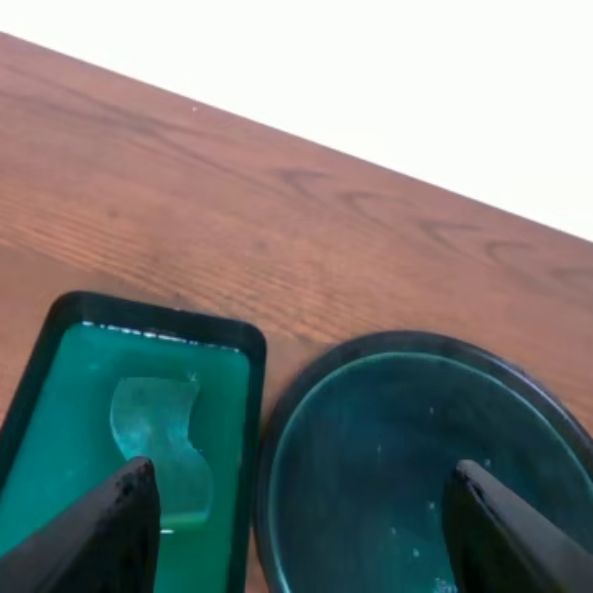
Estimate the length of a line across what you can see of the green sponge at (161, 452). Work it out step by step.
Actual span ≈ 12.7 cm
Endpoints: (150, 377), (173, 529)
Span in the image = √((173 - 150)² + (529 - 377)²) = 154 px
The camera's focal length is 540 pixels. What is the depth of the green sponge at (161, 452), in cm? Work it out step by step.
Depth = focal length × actual span / span in the image = 540 × 12.7 / 154 = 44.5 cm
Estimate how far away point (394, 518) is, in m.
0.452
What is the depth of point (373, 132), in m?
0.760
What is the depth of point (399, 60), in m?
0.683
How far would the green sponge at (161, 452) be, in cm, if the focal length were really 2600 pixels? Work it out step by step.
Depth = focal length × actual span / span in the image = 2600 × 12.7 / 154 = 214.4 cm
